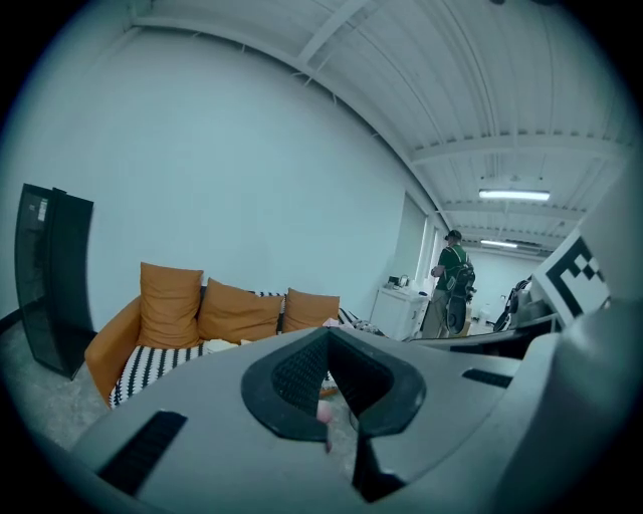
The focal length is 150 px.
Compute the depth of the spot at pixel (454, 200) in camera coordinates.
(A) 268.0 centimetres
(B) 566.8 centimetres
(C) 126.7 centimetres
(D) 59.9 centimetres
A

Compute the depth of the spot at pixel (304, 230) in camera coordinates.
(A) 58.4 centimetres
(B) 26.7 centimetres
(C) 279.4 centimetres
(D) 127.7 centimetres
D

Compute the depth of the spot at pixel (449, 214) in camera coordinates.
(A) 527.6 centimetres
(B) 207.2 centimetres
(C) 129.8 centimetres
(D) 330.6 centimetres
D

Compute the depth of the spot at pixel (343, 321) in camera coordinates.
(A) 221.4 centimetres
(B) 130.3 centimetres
B

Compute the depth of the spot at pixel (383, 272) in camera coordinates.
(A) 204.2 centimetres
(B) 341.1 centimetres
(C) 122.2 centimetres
A

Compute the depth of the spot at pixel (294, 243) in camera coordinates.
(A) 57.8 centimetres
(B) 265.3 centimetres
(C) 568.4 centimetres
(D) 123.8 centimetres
D

